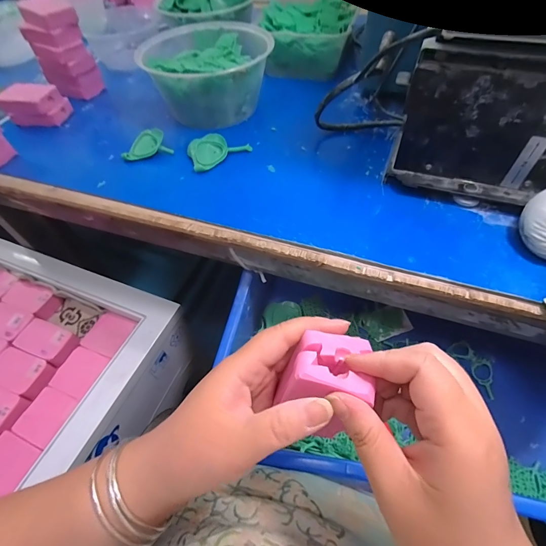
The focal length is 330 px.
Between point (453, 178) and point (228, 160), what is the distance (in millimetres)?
240

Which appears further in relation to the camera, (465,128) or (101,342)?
(101,342)

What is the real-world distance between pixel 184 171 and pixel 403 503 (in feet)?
1.155

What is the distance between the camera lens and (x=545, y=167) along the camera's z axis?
281 millimetres

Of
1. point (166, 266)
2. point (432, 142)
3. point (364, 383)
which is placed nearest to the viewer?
point (364, 383)

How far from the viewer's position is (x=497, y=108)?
25.7cm

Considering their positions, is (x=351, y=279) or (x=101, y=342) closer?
(x=351, y=279)

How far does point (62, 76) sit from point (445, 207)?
0.528 m

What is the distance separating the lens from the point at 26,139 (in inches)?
17.62

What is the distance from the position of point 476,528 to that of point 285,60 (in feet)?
1.809

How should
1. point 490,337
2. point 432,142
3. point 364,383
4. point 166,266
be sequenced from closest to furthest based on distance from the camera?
point 364,383, point 432,142, point 490,337, point 166,266

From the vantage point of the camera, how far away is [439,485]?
0.463ft

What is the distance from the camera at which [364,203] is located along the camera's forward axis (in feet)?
1.078

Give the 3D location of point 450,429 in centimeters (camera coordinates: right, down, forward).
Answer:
(7.8, 6.9, 14.4)

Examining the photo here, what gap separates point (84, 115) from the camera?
0.471m

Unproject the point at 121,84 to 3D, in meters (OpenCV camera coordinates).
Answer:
(-0.242, -0.301, 0.523)

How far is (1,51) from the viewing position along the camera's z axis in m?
0.584

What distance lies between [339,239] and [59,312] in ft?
1.475

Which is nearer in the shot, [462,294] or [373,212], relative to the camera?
[462,294]

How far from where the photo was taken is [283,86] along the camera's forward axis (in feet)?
1.701

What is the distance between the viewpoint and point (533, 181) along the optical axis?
293 millimetres

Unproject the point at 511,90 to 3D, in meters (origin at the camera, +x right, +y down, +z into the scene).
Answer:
(0.178, -0.136, 0.244)

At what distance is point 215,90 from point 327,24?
0.236 m
